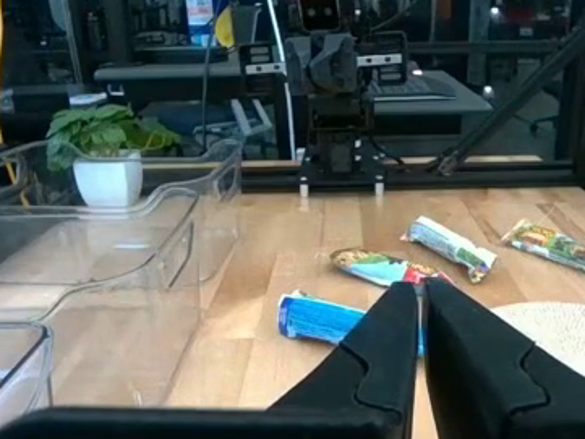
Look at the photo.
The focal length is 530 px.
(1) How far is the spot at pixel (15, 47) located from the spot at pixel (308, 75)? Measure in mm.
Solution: 2756
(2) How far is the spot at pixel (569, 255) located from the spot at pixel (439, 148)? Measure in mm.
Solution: 518
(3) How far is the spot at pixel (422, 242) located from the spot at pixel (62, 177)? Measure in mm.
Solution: 472
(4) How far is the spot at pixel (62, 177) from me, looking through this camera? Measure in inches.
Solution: 28.3
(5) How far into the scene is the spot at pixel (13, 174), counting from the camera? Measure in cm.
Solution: 62.1
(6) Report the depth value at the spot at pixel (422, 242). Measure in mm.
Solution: 568
